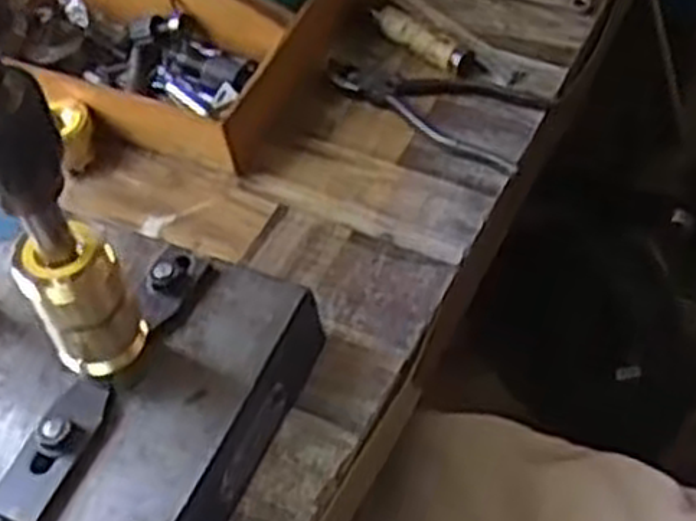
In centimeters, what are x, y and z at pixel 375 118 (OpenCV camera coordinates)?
(1.9, -9.3, 68.1)

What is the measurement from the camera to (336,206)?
64.5 cm

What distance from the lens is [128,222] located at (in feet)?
2.14

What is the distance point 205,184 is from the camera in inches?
26.36

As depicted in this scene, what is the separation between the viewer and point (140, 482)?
48.6 cm

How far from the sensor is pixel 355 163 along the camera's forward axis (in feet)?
2.17

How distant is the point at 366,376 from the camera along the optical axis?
56.8 cm

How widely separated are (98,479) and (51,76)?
29.1cm

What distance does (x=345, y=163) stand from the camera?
0.67 metres

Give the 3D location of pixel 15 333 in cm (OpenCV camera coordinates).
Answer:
(-17.2, 3.8, 54.5)

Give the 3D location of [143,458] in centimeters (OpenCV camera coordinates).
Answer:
(-9.6, 9.3, 49.3)

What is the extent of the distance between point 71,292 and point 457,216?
0.26 metres

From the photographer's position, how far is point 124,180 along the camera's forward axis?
0.67m

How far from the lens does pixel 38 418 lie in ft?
1.67

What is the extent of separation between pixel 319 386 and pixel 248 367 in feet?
0.20

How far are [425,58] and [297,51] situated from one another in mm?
91
